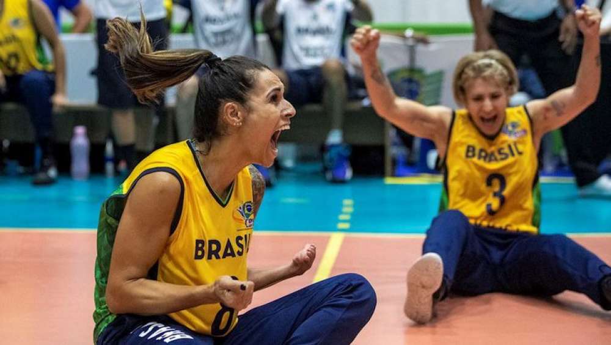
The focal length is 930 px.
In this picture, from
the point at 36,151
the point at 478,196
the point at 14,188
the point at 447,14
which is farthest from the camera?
the point at 447,14

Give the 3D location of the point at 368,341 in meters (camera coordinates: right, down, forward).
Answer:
(0.23, 0.63, 3.46)

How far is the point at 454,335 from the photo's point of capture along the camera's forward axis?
3545 millimetres

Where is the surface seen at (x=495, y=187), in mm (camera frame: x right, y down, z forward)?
(864, 70, 4254)

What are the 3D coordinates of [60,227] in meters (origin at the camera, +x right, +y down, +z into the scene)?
(-1.53, 0.34, 5.86)

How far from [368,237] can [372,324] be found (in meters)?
1.83

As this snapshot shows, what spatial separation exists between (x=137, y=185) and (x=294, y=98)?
5.51 metres

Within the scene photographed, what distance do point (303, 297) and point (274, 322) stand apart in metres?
0.13

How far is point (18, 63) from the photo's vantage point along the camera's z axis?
793 cm

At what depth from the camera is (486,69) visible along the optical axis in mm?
4238

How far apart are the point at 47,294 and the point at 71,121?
4.69 meters

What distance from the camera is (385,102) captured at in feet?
14.1

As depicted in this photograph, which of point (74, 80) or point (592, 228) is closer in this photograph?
point (592, 228)

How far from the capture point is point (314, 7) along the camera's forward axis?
8.30 meters

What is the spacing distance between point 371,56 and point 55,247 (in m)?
2.17

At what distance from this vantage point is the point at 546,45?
6.89m

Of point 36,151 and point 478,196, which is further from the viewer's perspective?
point 36,151

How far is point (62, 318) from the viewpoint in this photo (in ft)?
12.3

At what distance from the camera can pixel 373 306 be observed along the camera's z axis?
112 inches

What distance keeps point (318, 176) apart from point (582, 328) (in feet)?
16.5

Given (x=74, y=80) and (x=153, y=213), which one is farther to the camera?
(x=74, y=80)

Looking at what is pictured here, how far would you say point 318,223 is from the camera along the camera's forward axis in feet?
19.8

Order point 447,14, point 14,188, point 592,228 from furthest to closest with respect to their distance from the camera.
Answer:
point 447,14
point 14,188
point 592,228
